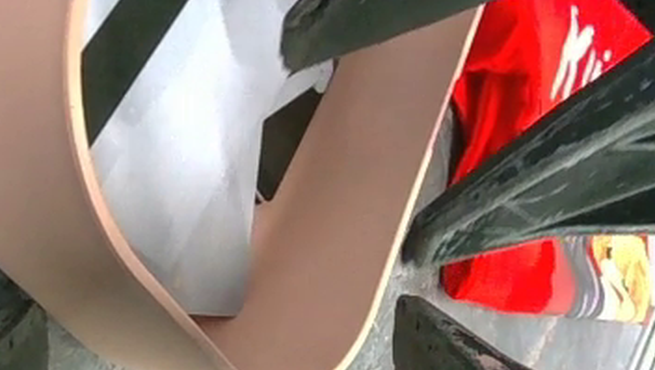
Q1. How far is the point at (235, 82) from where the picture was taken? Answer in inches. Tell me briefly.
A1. The point at (235, 82) sits about 7.0 inches away.

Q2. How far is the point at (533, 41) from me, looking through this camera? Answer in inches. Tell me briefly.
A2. Depth: 12.2 inches.

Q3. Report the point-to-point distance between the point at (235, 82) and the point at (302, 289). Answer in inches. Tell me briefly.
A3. They're about 1.9 inches apart.

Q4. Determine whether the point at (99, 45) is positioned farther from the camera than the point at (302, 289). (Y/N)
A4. N

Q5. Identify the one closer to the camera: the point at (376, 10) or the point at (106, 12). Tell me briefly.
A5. It looks like the point at (106, 12) is nearer.

